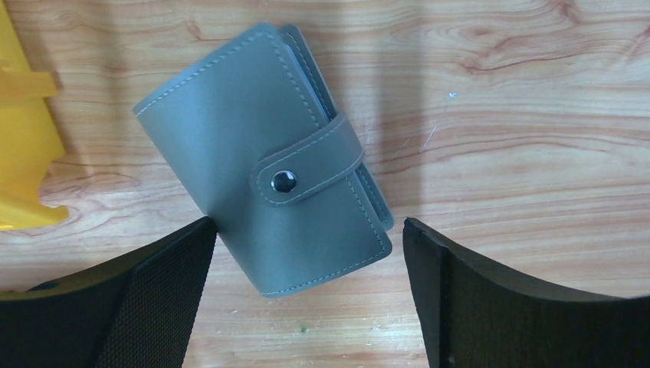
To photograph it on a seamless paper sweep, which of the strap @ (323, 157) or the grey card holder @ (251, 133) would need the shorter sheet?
the strap
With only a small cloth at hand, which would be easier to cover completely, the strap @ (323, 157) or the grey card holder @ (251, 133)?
the strap
